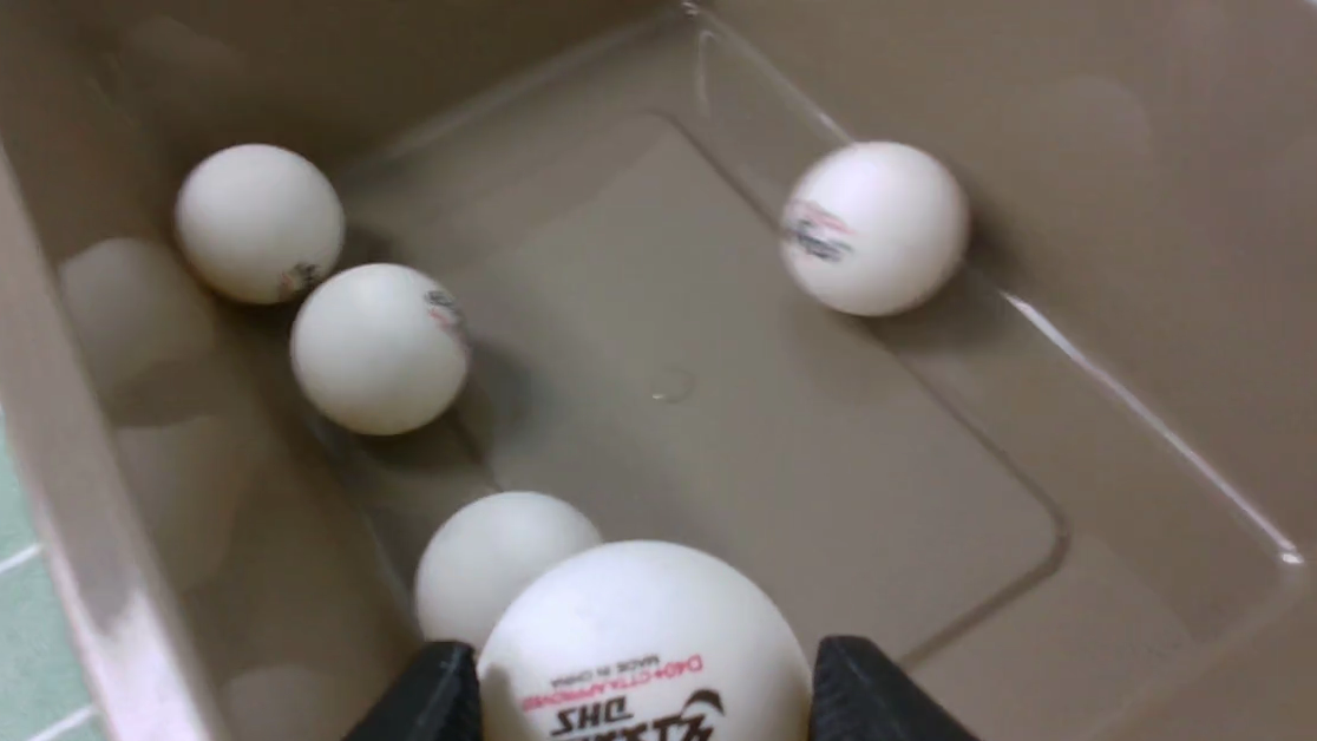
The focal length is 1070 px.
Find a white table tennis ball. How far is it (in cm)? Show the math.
Location: (641, 668)
Opposite edges: (483, 695), (810, 695)
Size in the image = 810 − 483 = 327 px
Physical size ≈ 3.3 cm
Distance from the camera = focal length × physical size ÷ size in the image = 1070 × 3.3 ÷ 327 = 10.8 cm
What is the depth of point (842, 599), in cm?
22.6
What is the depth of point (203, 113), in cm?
26.9
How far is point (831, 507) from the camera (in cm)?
23.8
